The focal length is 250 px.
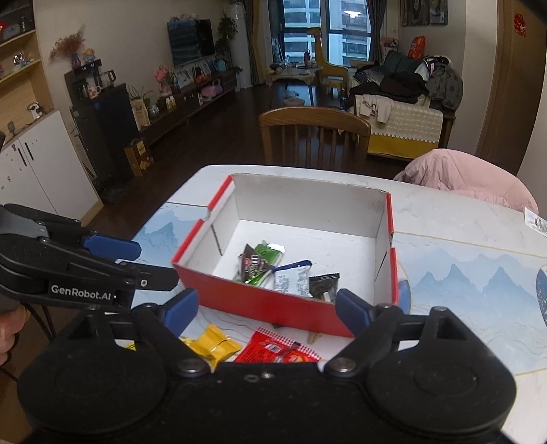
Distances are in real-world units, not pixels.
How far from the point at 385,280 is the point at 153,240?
17.65 inches

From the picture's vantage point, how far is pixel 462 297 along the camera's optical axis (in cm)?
33.9

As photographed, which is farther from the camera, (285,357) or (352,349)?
(285,357)

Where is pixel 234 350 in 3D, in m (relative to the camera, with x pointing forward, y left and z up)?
(0.324, 0.048, -0.164)

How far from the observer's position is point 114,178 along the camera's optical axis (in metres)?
2.07

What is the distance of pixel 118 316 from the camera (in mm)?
78

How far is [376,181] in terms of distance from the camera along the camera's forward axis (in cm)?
58.7

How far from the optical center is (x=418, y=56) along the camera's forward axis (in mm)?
2006

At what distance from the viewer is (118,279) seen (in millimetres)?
126

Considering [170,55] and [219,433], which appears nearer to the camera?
[219,433]

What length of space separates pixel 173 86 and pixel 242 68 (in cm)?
180.6

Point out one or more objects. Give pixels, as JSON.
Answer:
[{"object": "wooden chair", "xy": [314, 137]}]

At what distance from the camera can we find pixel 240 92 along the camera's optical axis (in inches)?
161.88

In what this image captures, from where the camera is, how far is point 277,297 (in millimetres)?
282

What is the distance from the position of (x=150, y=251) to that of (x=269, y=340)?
0.31 meters

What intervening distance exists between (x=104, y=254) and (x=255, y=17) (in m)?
5.11

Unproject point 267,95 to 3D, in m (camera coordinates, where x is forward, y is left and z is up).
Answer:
(3.789, 0.030, 2.267)

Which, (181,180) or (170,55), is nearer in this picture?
(181,180)
